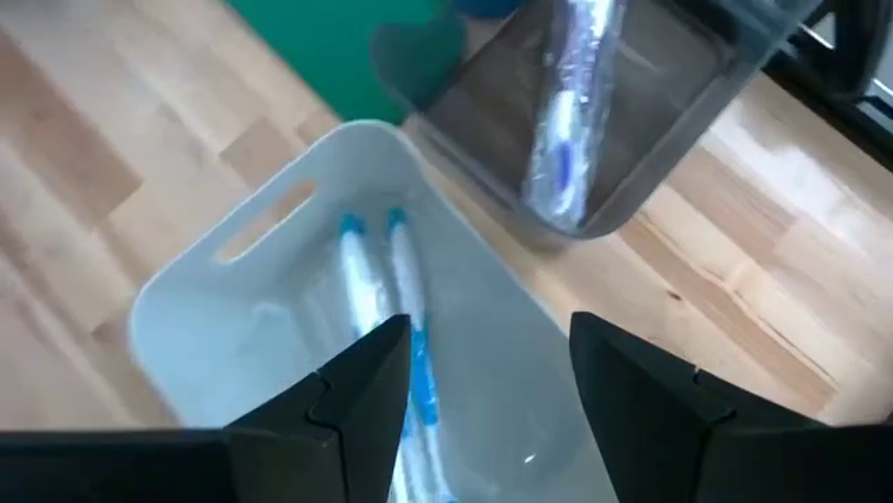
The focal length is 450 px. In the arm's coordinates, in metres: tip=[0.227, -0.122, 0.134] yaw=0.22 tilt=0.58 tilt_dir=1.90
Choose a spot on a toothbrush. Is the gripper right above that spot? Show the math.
Toothbrush: at (405, 263)
Where the gripper would land: (494, 339)
Gap right in the picture: about -0.047 m
Gap up in the picture: about 0.040 m
Picture right, in the arm's axes = (cos(yaw), sin(yaw)) = (cos(0.22), sin(0.22)) = (0.976, 0.218)
Picture up, in the arm's axes = (-sin(yaw), cos(yaw)) = (-0.218, 0.976)
Move = gap right * picture right + gap up * picture up = -0.047 * (0.976, 0.218) + 0.040 * (-0.218, 0.976) = (-0.055, 0.029) m
Goal = tip + move = (0.227, -0.122) + (-0.055, 0.029) = (0.172, -0.093) m
Distance to move = sqrt((-0.055)^2 + 0.029^2) = 0.062 m
Lined up (within 0.02 m)? 0.062 >= 0.02, so no
